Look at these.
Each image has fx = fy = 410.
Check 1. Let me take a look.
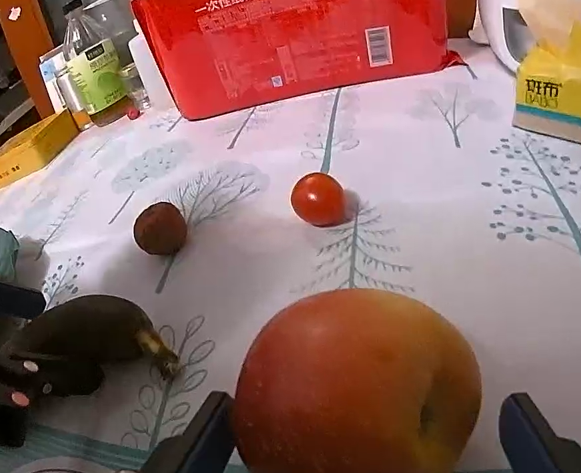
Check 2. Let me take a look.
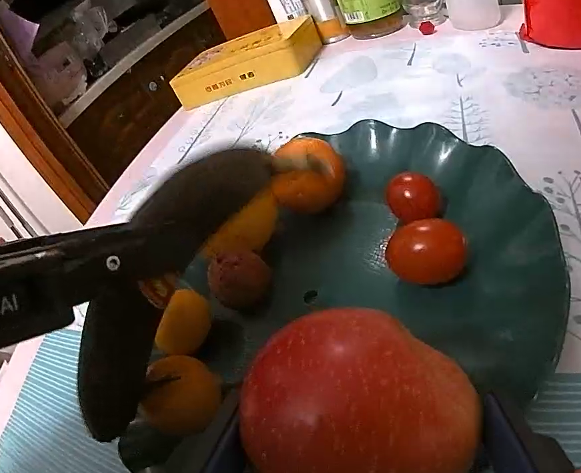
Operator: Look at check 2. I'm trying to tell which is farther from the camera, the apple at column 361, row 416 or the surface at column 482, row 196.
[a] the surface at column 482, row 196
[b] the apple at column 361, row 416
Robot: a
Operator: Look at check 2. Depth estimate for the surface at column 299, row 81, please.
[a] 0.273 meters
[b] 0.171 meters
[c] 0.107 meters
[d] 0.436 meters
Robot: d
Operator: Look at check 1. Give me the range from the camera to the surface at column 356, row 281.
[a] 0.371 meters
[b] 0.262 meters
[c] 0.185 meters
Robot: c
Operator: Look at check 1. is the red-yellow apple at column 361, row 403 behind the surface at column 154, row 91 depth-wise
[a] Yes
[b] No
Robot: b
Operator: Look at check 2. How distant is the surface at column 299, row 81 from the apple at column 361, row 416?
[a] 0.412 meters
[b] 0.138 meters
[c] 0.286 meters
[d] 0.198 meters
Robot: a
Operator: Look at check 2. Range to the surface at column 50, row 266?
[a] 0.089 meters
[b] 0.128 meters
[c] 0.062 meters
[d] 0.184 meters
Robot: a
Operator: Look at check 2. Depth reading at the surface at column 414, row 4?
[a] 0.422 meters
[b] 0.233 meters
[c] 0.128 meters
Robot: a
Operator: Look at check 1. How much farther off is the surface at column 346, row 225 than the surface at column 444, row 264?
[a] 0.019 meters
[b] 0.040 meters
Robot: b
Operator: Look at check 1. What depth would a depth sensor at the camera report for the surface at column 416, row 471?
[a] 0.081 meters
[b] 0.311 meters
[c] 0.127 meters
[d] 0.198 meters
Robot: a
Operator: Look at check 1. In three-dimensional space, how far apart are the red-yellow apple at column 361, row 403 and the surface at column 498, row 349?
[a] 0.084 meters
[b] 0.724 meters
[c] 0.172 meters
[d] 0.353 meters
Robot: a
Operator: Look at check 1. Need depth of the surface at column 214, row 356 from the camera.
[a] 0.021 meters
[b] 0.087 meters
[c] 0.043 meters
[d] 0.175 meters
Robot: d
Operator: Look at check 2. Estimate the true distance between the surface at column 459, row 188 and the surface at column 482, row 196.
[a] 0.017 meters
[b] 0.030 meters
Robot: a
